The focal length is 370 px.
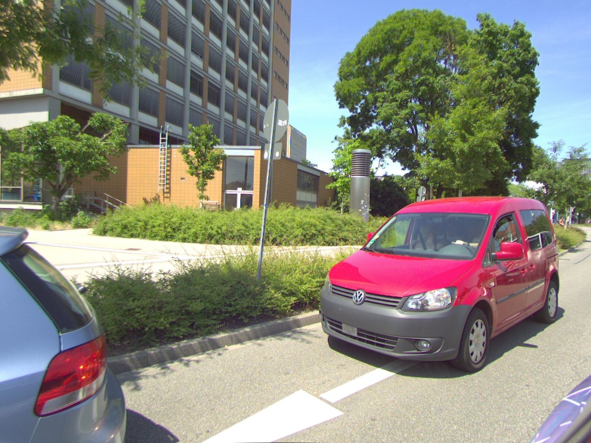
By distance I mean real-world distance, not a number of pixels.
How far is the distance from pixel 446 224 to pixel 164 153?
69.6 ft

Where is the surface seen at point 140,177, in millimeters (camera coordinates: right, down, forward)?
(-10252, -2799, 23900)

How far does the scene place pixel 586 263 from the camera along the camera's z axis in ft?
43.9

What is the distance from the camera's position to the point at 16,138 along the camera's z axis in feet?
62.2

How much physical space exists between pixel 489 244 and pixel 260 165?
19.1m

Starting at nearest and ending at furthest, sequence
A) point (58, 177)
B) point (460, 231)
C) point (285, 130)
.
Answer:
point (285, 130) < point (460, 231) < point (58, 177)

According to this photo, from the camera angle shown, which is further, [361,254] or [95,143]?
[95,143]

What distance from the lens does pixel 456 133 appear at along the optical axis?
10.7 meters

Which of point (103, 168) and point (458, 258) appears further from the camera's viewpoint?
point (103, 168)

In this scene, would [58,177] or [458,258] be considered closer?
[458,258]

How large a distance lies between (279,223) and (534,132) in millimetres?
24153

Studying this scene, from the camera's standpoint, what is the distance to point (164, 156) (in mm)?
23488

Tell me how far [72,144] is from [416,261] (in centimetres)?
1981

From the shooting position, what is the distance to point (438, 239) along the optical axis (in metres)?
5.64

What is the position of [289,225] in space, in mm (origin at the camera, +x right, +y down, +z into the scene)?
(-268, 132, 14686)

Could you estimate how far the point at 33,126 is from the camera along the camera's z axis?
19.2 m

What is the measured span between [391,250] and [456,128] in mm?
7504

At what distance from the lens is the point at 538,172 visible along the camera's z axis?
18.8 metres

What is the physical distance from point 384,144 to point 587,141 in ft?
57.0

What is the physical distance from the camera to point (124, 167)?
2418 centimetres

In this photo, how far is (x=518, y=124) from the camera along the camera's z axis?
29.5 meters

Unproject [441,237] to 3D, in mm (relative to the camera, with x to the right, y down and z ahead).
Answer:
(2449, 268, 6275)

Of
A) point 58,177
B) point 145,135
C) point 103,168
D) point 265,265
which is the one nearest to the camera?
point 265,265
